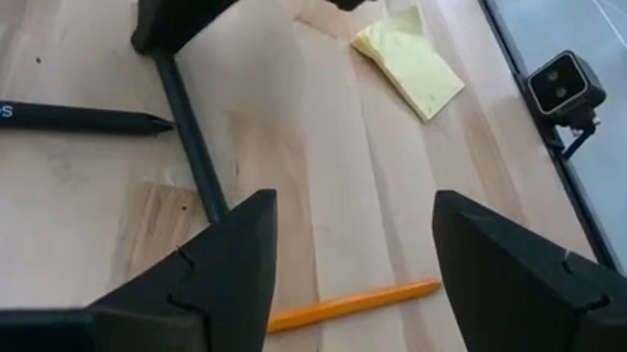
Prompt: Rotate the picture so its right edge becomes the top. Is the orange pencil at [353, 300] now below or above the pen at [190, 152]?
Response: Above

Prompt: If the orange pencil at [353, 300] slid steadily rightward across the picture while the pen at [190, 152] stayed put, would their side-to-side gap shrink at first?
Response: No

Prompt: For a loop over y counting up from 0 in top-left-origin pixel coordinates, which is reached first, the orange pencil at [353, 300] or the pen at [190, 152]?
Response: The pen

